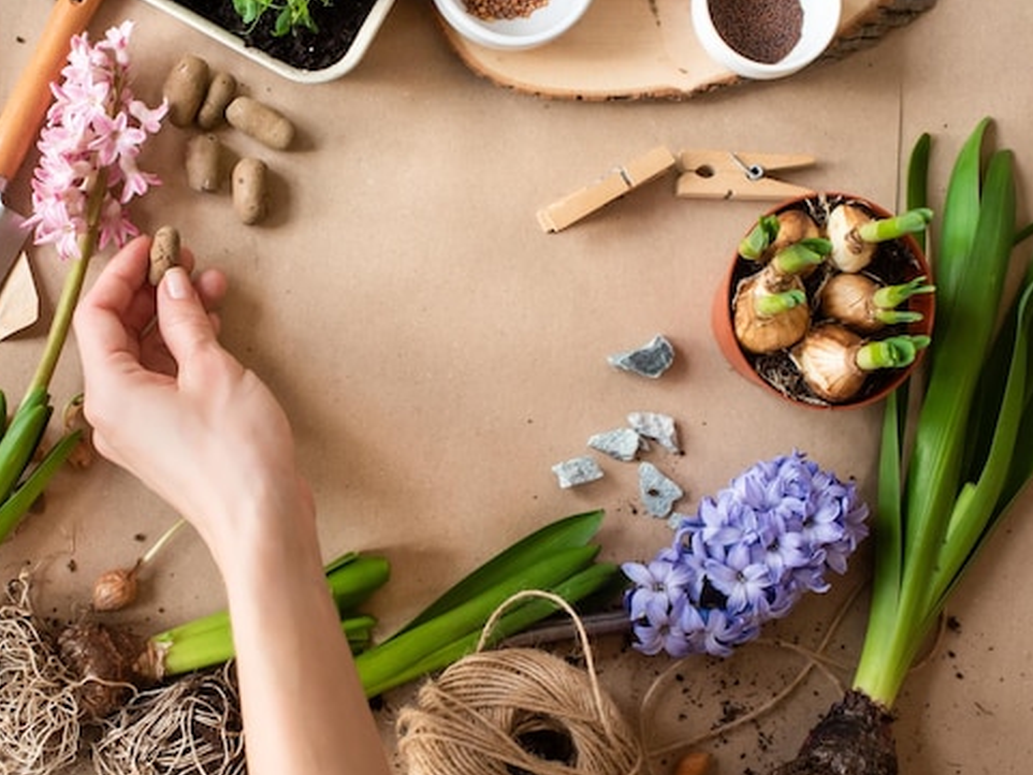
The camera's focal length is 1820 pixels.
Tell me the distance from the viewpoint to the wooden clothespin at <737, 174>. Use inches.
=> 38.3 in
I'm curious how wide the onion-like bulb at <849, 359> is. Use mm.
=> 37 mm
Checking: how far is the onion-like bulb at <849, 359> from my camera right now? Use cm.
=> 89.2 cm
